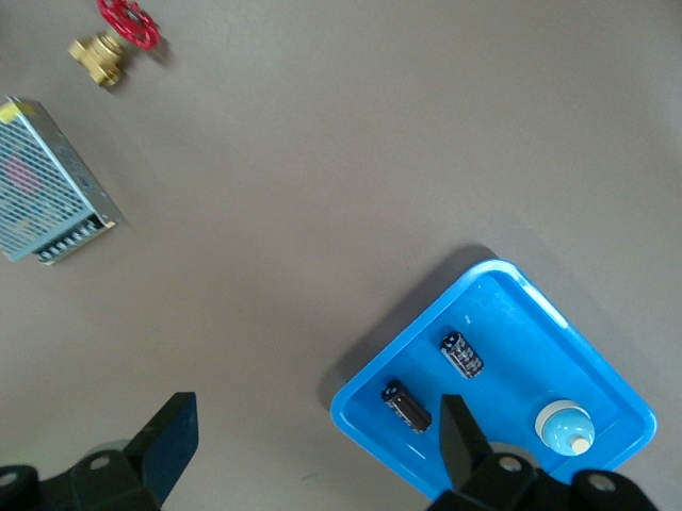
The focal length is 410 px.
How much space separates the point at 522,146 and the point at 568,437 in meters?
0.33

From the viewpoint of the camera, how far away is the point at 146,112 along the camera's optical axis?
39.4 cm

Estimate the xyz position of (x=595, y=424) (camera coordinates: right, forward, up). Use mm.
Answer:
(318, 518, -208)

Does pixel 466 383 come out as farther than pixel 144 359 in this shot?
Yes

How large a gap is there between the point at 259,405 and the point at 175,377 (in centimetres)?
10.2

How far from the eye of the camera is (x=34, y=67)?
1.244ft

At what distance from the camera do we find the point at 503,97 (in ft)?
1.34

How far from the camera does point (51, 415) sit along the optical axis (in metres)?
0.48

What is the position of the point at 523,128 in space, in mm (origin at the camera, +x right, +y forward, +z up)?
(182, 417, 134)

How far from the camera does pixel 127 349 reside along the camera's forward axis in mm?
460

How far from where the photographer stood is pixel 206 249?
0.43 m

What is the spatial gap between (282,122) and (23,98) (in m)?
0.24

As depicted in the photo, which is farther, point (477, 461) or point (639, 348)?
point (639, 348)

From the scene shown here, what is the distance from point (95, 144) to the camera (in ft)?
1.31

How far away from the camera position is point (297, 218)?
0.43m

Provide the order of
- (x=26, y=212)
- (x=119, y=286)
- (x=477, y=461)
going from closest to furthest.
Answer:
(x=477, y=461), (x=26, y=212), (x=119, y=286)

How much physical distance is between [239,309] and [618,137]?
44.1 cm

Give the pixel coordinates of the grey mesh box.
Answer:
(48, 186)
